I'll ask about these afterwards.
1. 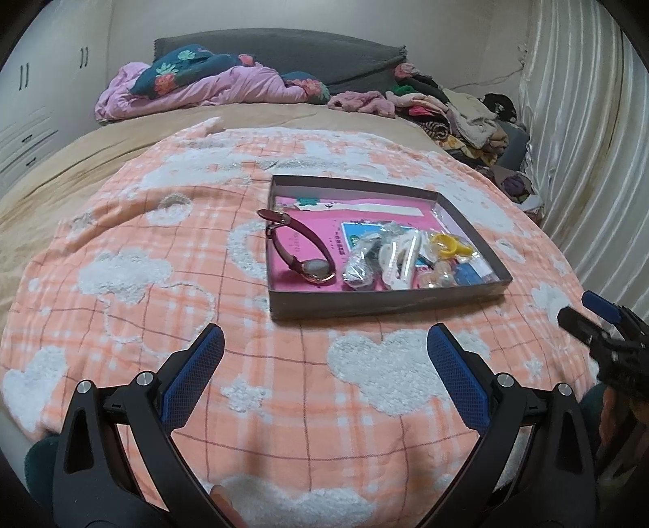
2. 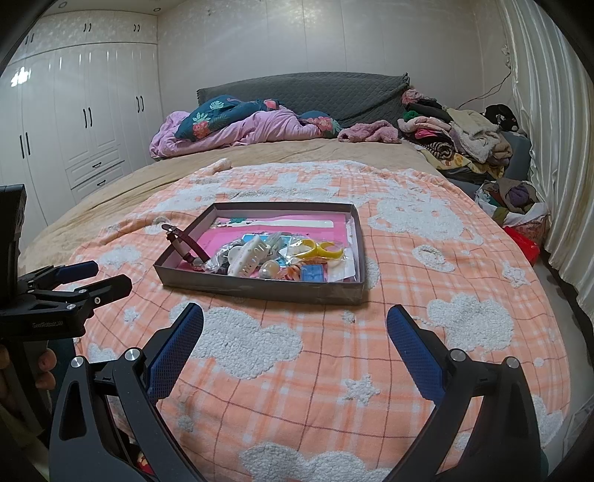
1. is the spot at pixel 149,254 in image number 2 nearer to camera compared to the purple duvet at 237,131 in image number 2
yes
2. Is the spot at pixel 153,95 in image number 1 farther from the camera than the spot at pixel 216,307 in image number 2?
yes
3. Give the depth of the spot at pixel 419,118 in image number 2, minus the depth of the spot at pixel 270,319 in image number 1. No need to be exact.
107 cm
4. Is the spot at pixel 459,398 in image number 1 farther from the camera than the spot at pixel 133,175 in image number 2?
no
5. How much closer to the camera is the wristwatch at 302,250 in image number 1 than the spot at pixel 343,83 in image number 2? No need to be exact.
138 cm
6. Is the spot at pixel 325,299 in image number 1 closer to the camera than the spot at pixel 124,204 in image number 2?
yes
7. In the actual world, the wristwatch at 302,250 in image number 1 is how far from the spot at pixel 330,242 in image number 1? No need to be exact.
about 4 cm
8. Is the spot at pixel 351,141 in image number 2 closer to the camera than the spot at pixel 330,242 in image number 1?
no
